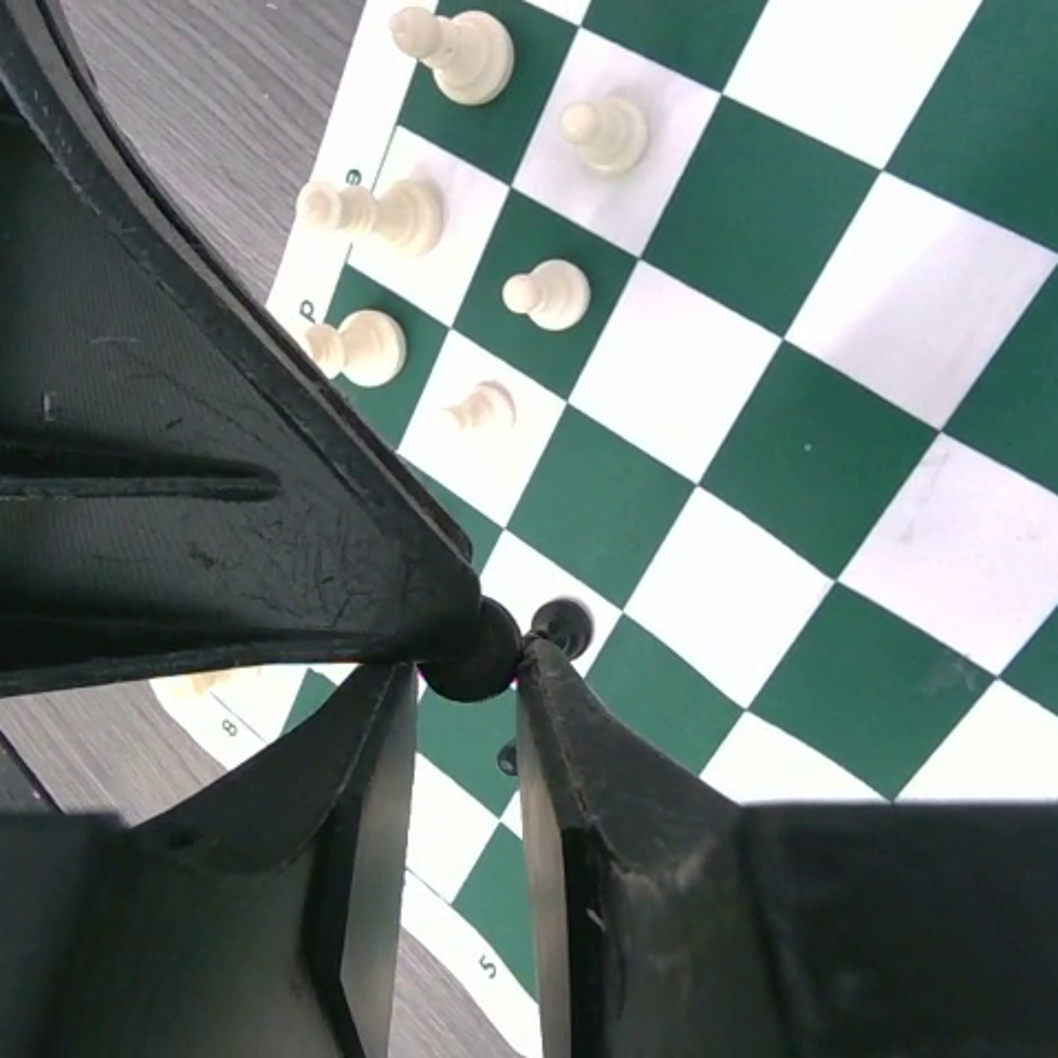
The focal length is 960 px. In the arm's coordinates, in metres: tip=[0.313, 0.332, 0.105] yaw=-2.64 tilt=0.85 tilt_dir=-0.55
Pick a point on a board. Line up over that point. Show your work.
Board: at (955, 468)
Going straight down, the gripper lands at: (652, 563)
Error right in the picture ≈ 0.063 m
Error up in the picture ≈ 0.026 m
Picture right, in the arm's axes = (cos(yaw), sin(yaw)) = (cos(-2.64), sin(-2.64)) = (-0.877, -0.481)
Picture up, in the arm's axes = (-sin(yaw), cos(yaw)) = (0.481, -0.877)
Move = error right · picture right + error up · picture up = 0.063 · (-0.877, -0.481) + 0.026 · (0.481, -0.877) = (-0.043, -0.053) m
New position = tip + move = (0.313, 0.332) + (-0.043, -0.053) = (0.270, 0.279) m
Distance to move = √((-0.043)² + (-0.053)²) = 0.068 m
Lined up to begin with (within 0.02 m)? 0.068 ≥ 0.02, so no
